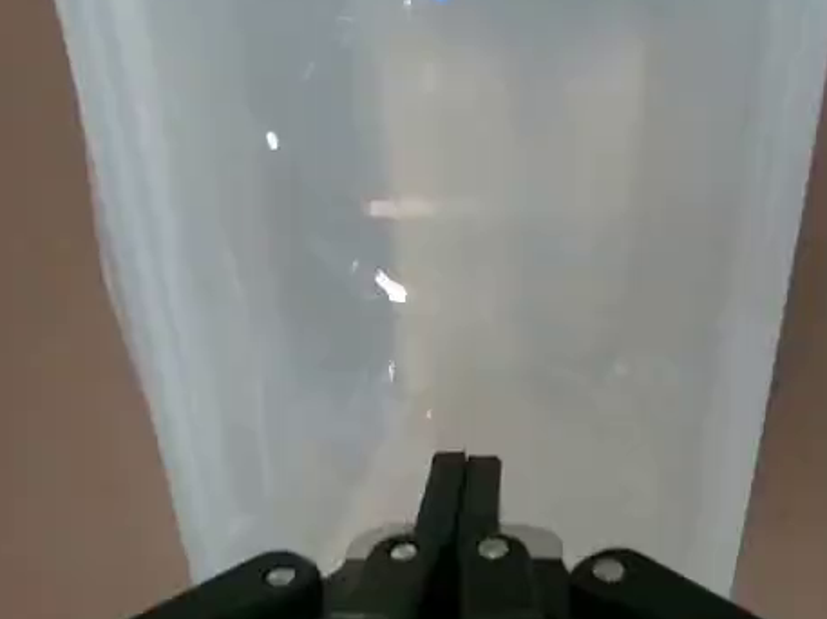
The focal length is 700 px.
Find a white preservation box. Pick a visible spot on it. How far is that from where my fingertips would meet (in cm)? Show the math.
Where the fingertips would meet: at (468, 485), depth ≈ 15.6 cm
White preservation box: at (451, 82), depth ≈ 24.0 cm
Ahead = object depth - fingertip depth = 24.0 - 15.6 = 8.4 cm
Right of the fingertips ≈ -1.1 cm
Down from the fingertips ≈ -10.9 cm
Straight-line distance = sqrt(ahead^2 + right^2 + down^2) = sqrt(8.4^2 + (-1.1)^2 + (-10.9)^2) = 13.8 cm
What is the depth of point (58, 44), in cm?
24.8
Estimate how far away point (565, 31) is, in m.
0.235
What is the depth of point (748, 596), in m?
0.375
